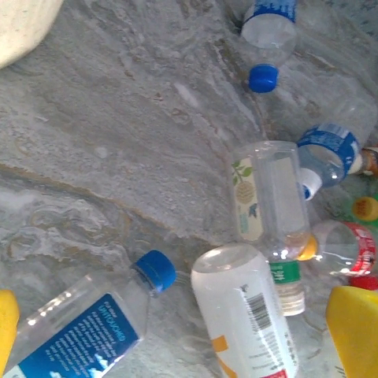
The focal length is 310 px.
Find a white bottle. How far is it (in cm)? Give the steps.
Position in the image: (249, 316)
Opposite edges: (206, 328), (280, 304)
Span in the image = sqrt((280 - 206)^2 + (328 - 304)^2) = 78 px
Physical span ≈ 6.2 cm
Distance = focal length * physical span / span in the image = 310 * 6.2 / 78 = 24.6 cm
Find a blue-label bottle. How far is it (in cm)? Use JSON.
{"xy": [80, 331], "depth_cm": 18.4}
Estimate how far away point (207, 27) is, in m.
0.35
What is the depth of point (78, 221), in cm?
24.8
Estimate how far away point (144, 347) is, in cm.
25.7
